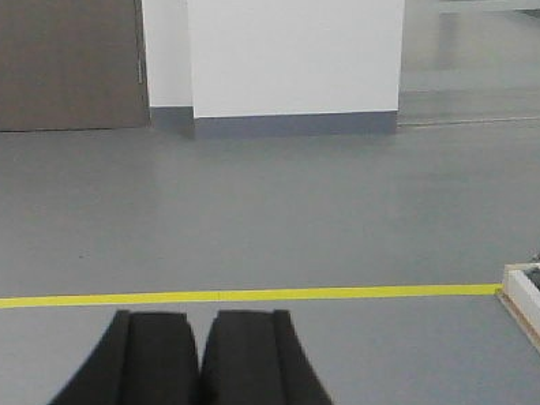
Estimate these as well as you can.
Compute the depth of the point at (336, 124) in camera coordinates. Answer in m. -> 3.16 meters.
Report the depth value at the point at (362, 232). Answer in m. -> 2.22 meters.
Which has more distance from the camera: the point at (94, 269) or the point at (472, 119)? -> The point at (472, 119).
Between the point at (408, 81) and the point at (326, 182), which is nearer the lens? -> The point at (326, 182).
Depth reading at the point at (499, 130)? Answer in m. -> 3.17 meters.
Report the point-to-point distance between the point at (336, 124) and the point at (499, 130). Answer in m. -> 0.72 meters.
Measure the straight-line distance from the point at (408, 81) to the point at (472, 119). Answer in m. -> 0.37 meters.
